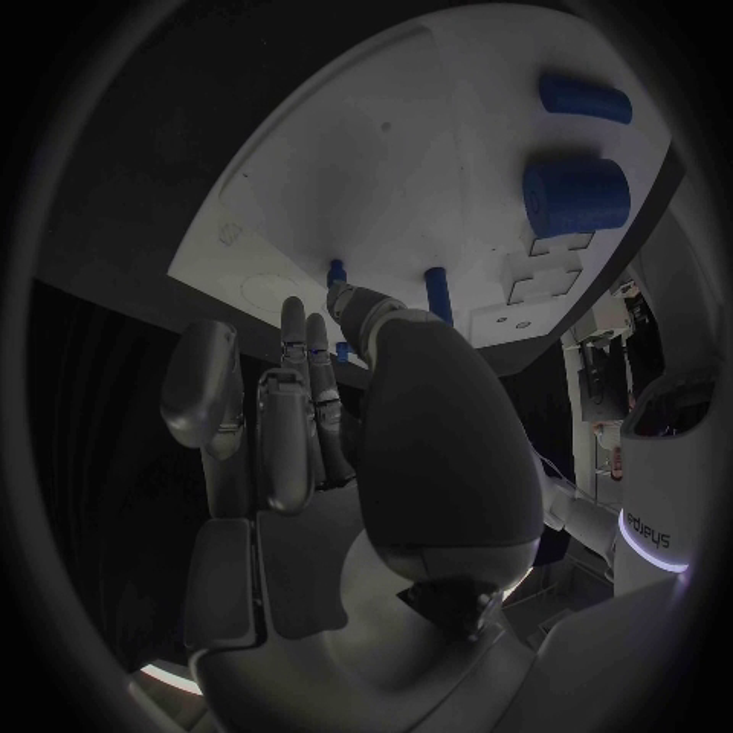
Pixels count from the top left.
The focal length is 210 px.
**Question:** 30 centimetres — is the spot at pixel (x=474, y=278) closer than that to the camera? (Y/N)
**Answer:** Y

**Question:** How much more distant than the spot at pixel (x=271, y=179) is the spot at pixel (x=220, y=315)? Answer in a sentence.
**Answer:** The spot at pixel (x=220, y=315) sits 13 centimetres further back.

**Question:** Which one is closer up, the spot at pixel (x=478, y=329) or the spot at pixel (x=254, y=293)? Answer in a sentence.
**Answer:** I'd say the spot at pixel (x=254, y=293).

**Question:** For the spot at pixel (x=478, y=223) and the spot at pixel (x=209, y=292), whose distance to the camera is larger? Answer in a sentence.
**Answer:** That's the spot at pixel (x=209, y=292).

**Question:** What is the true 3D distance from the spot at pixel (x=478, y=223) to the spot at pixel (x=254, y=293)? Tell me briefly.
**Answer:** About 19 centimetres apart.

